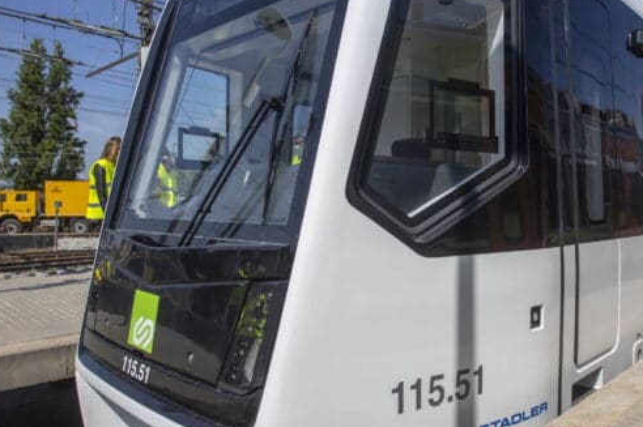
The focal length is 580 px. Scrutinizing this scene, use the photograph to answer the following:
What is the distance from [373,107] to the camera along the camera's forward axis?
2.25m

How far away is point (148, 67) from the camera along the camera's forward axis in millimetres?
3559

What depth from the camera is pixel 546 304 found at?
2836 millimetres

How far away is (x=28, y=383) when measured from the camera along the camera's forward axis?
5678 mm

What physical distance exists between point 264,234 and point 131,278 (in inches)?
36.0

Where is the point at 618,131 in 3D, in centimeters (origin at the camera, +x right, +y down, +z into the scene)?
(205, -57, 378)

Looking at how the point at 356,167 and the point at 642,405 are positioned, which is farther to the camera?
the point at 642,405

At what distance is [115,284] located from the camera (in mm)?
3069

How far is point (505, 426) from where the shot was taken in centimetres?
265

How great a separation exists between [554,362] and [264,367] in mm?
1650

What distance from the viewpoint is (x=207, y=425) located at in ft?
7.42

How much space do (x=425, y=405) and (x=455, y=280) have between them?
0.52 meters

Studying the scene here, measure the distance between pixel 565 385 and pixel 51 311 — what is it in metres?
6.81

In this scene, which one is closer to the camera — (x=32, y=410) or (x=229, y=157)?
(x=229, y=157)

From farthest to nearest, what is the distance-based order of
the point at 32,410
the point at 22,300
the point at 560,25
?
the point at 22,300 > the point at 32,410 > the point at 560,25

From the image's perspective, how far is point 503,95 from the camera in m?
2.68

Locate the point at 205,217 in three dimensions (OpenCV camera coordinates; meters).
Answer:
(-0.50, 0.01, 2.66)

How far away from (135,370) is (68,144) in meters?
41.0

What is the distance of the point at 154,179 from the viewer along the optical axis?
11.0 ft

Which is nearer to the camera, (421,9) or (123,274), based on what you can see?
(421,9)

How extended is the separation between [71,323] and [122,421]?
4.55 metres

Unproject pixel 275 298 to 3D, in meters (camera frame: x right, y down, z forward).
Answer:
(-0.16, 0.30, 2.11)

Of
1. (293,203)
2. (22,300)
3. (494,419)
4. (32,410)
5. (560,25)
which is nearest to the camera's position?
(293,203)
